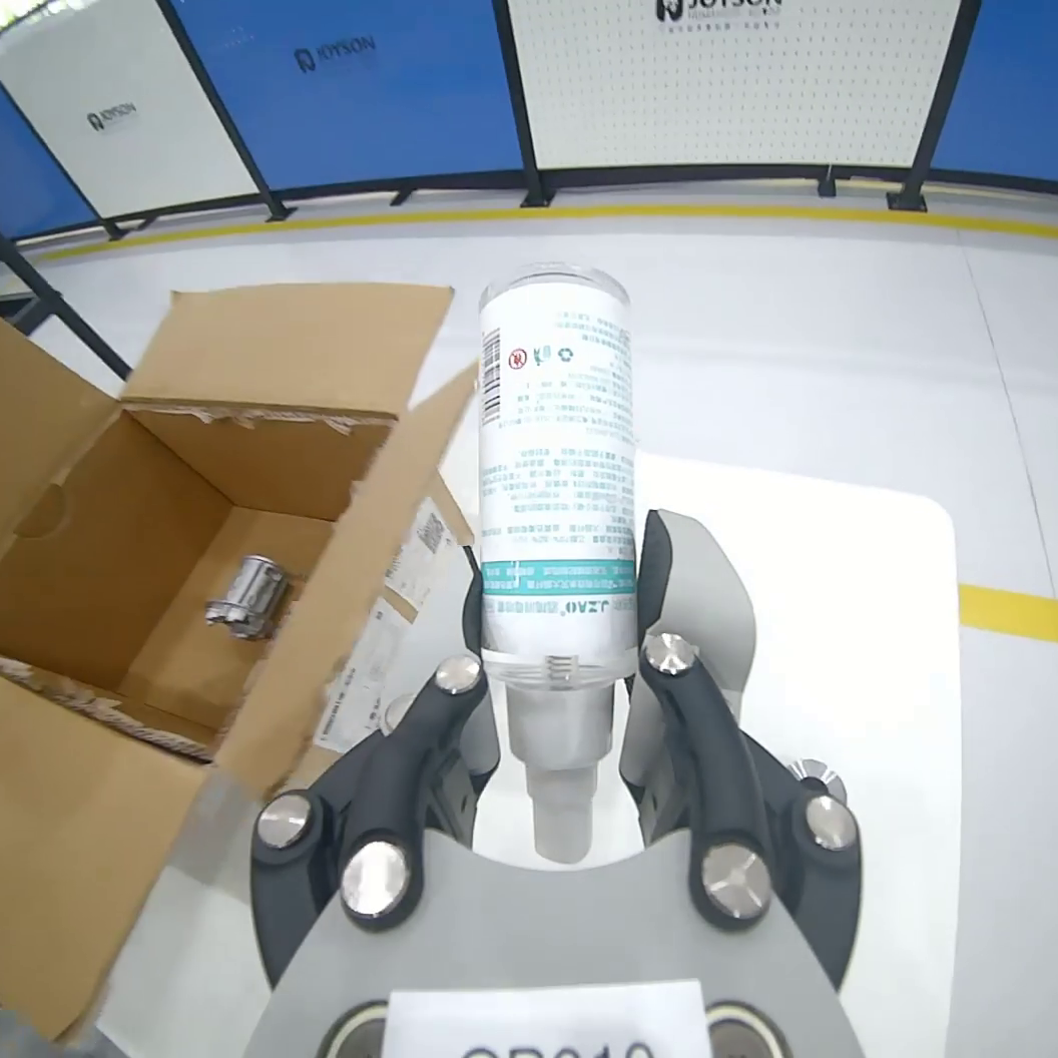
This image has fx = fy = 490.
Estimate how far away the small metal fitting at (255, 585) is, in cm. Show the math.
True span ~ 6.9 cm
Endpoints: (231, 634), (269, 559)
Apparent span = sqrt((269 - 231)**2 + (634 - 559)**2) = 84 px
Distance from the camera = focal length * true span / apparent span = 490 * 6.9 / 84 = 40.2 cm
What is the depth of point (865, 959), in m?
0.271
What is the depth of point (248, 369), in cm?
36.9
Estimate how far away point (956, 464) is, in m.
1.164
